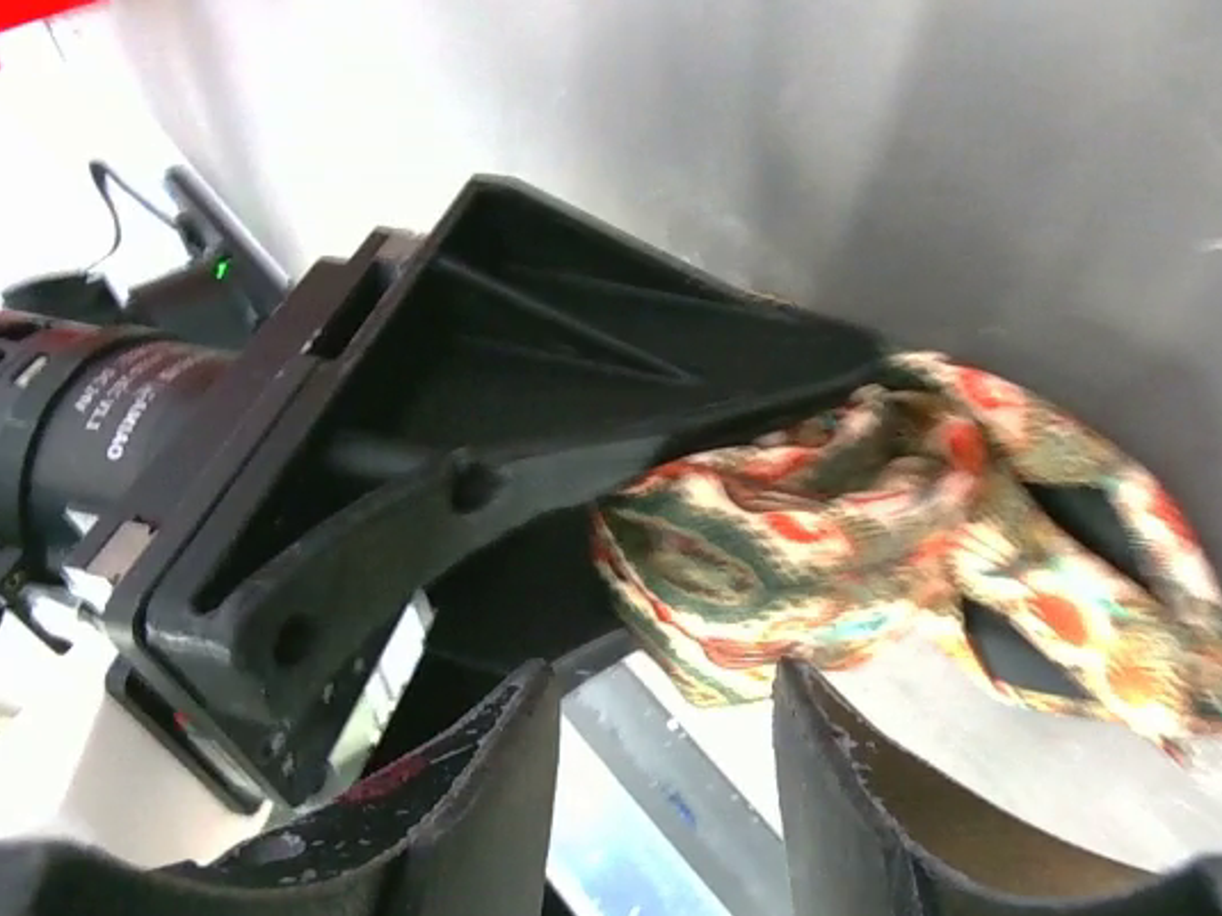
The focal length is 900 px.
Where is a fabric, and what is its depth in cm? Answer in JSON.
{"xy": [843, 535], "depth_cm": 14.4}
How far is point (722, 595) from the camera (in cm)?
15.3
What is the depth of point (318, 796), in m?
0.157
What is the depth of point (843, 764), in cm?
9.9
